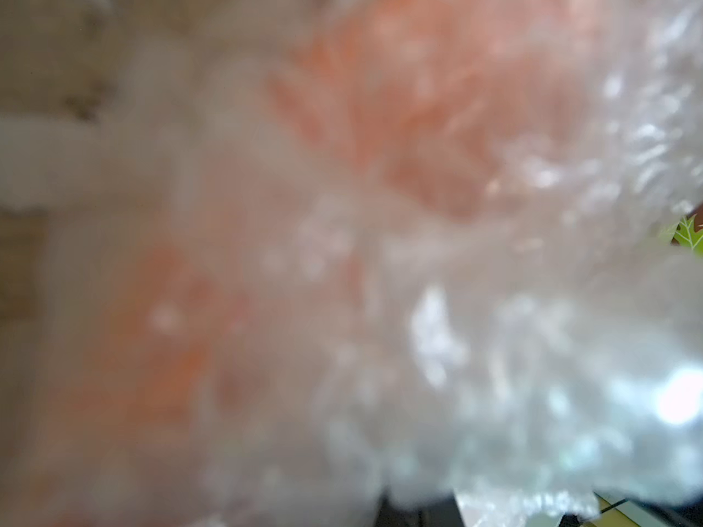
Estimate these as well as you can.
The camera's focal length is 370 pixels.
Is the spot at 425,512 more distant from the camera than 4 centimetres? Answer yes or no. yes
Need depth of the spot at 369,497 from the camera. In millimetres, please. 91 millimetres
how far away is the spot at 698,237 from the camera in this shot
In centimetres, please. 49.3 centimetres
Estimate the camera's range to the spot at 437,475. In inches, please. 3.8 inches
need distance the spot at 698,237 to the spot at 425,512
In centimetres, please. 68.5 centimetres
